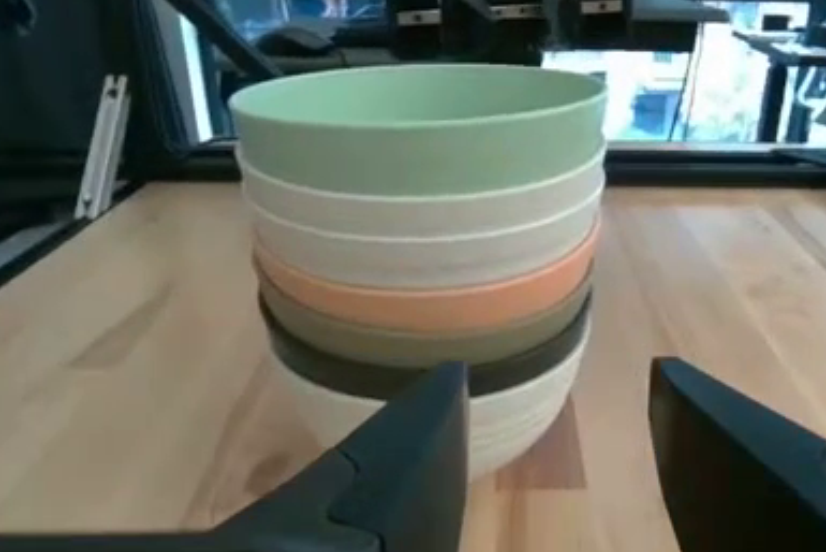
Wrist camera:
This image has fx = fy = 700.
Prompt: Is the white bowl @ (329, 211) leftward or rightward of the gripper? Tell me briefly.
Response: Left.

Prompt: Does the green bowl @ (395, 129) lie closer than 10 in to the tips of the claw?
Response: Yes.

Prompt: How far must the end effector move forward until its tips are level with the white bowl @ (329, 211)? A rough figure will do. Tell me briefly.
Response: I'd say 5 in.

